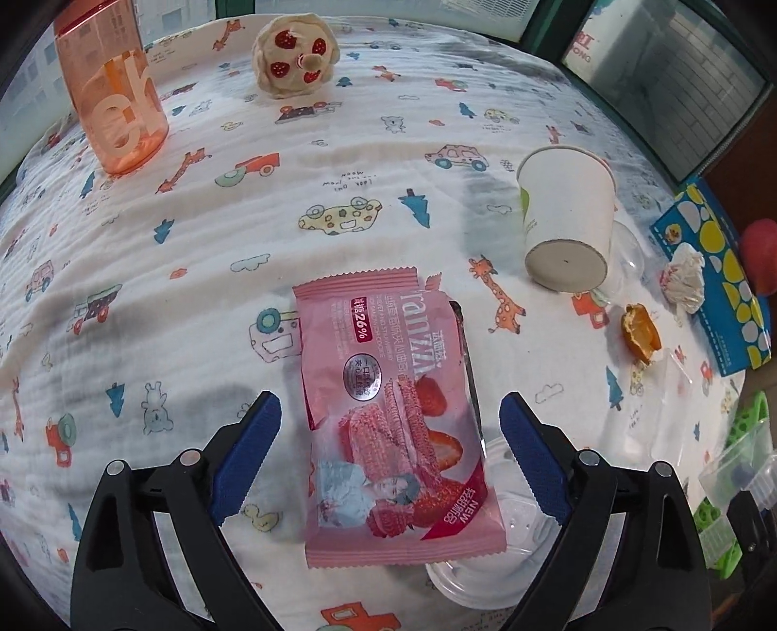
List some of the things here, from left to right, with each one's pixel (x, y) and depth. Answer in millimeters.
1. pink snack package: [397, 476], 102 mm
2. white paper cup: [567, 193], 145 mm
3. clear plastic lid: [626, 265], 179 mm
4. dried orange peel: [640, 335], 161 mm

